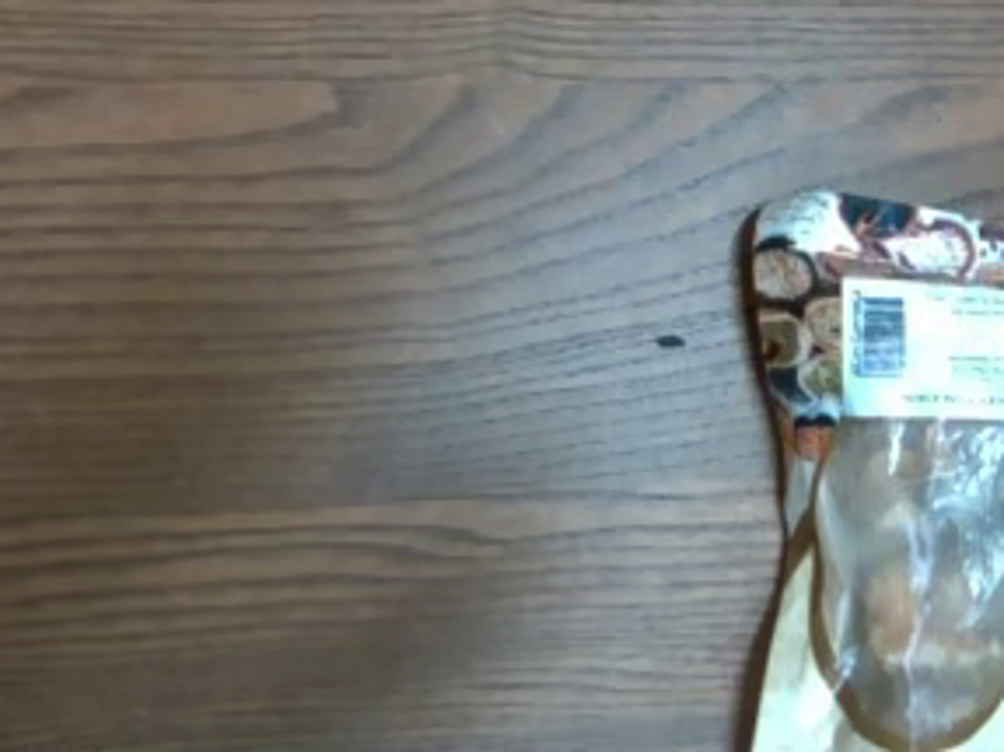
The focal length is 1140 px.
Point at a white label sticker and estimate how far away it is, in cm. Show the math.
Position in the image: (932, 334)
Edge pixels: (934, 285), (934, 417)
Size in pixels = 417 - 285 = 132 px
Actual size ≈ 3.9 cm
Depth = focal length × actual size / size in pixels = 1140 × 3.9 / 132 = 33.7 cm
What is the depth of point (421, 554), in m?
0.334
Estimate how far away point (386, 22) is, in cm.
32.9
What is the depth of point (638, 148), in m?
0.341
